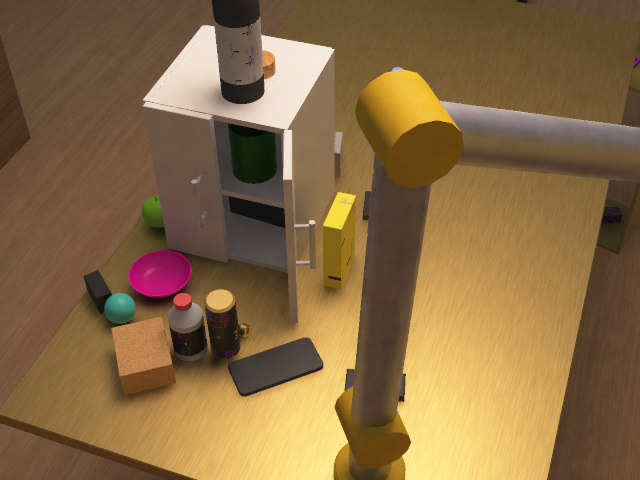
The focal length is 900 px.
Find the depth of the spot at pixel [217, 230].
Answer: 1.72 m
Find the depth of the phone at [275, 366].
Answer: 1.59 m
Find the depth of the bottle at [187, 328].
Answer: 1.55 m
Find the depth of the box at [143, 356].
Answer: 1.55 m
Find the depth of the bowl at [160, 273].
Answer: 1.76 m
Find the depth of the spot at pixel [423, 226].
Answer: 1.03 m
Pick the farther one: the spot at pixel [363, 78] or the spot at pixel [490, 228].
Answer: the spot at pixel [363, 78]
